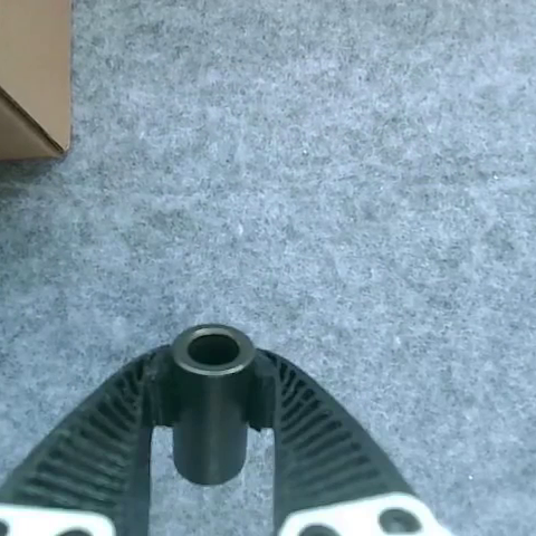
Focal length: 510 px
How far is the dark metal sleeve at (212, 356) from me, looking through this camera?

Approximately 12.0cm.

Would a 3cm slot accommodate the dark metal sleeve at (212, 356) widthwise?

yes

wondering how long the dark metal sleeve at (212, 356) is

It's 3.7cm long.

